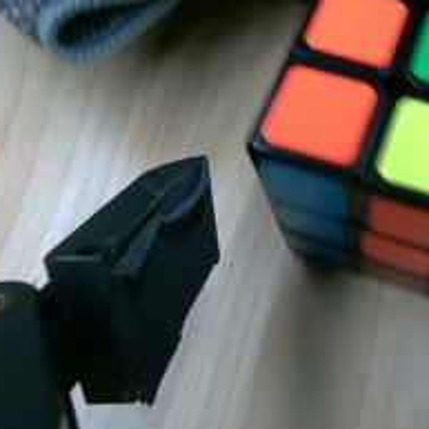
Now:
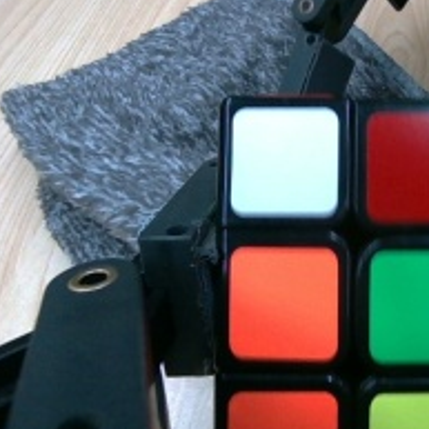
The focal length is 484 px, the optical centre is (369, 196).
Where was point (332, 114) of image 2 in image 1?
moved
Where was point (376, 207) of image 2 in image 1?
moved
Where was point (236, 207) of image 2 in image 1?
moved
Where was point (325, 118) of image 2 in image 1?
moved
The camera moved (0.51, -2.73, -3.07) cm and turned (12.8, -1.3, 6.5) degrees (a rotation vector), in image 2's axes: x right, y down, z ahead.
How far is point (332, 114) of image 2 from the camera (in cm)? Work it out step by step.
Match in image 1: it moved, so can't triangulate
Depth ≈ 7.1 cm
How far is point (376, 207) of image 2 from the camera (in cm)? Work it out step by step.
Match in image 1: it moved, so can't triangulate
Depth ≈ 7.1 cm
